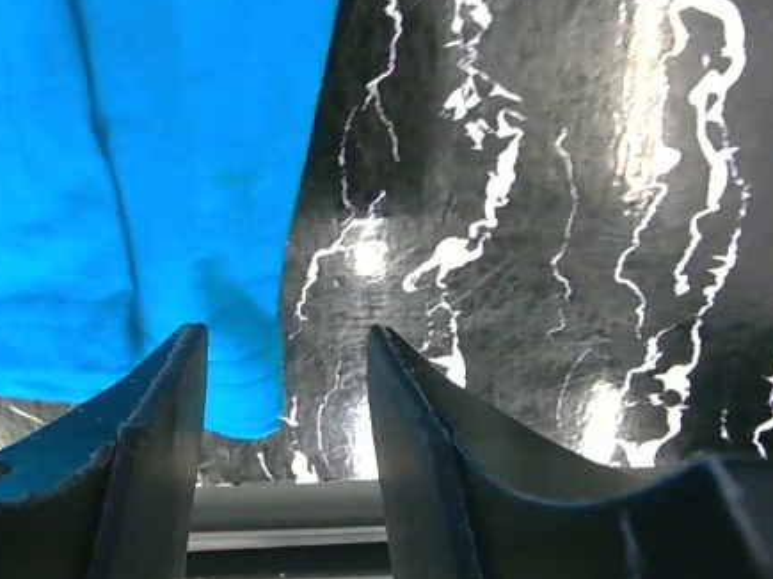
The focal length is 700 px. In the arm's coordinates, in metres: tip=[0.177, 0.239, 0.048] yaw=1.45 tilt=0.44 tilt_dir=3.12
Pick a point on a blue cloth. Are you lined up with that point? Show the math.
Blue cloth: at (23, 47)
Where the gripper would land: (294, 263)
Error right in the picture ~ -0.060 m
Error up in the picture ~ 0.058 m
Picture right, in the arm's axes = (cos(yaw), sin(yaw)) = (cos(1.45), sin(1.45)) = (0.121, 0.993)
Picture up, in the arm's axes = (-sin(yaw), cos(yaw)) = (-0.993, 0.121)
Move = error right * picture right + error up * picture up = -0.060 * (0.121, 0.993) + 0.058 * (-0.993, 0.121) = (-0.065, -0.053) m
Target = tip + move = (0.177, 0.239) + (-0.065, -0.053) = (0.112, 0.186) m
Distance to move = sqrt((-0.065)**2 + (-0.053)**2) = 0.084 m
Lined up (within 0.02 m)? 0.084 >= 0.02, so no
